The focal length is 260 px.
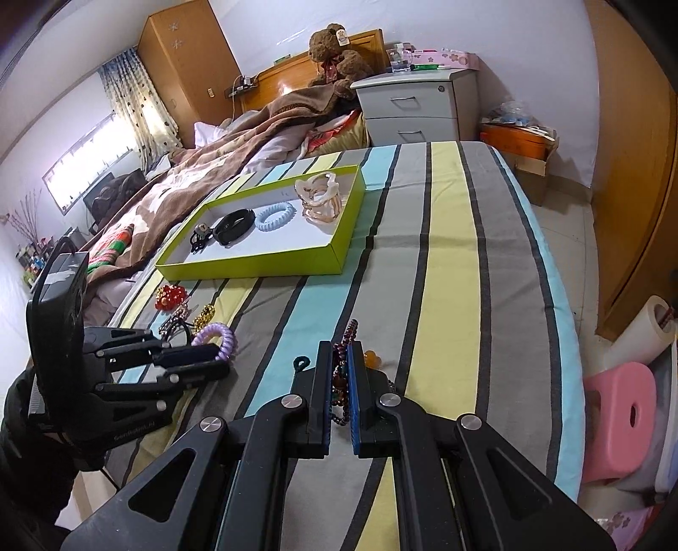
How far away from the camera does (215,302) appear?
262mm

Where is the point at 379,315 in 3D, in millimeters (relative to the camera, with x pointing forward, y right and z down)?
(191, 32, 23)

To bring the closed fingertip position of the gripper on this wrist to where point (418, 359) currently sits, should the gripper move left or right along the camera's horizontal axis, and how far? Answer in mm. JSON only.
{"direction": "right", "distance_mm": 51}

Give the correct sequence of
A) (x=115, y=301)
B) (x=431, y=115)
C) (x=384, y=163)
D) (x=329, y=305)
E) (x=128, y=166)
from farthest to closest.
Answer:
(x=128, y=166), (x=431, y=115), (x=115, y=301), (x=384, y=163), (x=329, y=305)

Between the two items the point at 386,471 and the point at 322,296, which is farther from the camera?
the point at 322,296

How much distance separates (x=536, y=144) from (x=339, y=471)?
1.20 meters

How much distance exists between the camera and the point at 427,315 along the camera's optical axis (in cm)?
17.9

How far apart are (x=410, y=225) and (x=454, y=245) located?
0.169ft

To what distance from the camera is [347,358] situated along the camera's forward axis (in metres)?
0.11

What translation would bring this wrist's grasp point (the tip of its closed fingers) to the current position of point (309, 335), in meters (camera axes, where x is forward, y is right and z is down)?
(0.069, -0.023, 0.003)

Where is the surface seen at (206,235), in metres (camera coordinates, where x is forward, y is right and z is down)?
(0.353, -0.196, -0.073)

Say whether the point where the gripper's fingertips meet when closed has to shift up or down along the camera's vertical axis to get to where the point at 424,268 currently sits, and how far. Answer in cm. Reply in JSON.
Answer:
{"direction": "up", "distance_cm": 5.0}

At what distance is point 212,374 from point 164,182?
1786mm

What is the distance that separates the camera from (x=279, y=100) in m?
1.00

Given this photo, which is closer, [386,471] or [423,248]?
[386,471]

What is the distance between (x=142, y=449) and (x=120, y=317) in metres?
0.26

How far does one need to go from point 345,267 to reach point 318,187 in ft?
0.36

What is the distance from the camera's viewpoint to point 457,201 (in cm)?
25.2

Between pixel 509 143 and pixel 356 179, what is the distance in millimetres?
972

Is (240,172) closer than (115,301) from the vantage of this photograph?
No

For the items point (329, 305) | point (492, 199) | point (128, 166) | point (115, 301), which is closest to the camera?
point (329, 305)

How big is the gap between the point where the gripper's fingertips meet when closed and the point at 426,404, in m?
0.06

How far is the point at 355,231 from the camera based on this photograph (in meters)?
0.27

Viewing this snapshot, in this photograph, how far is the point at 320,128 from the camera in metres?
0.94

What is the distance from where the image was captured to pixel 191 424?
16.8cm

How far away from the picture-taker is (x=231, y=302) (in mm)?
254

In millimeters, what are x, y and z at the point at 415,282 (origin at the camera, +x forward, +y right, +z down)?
(201, 62, -2)
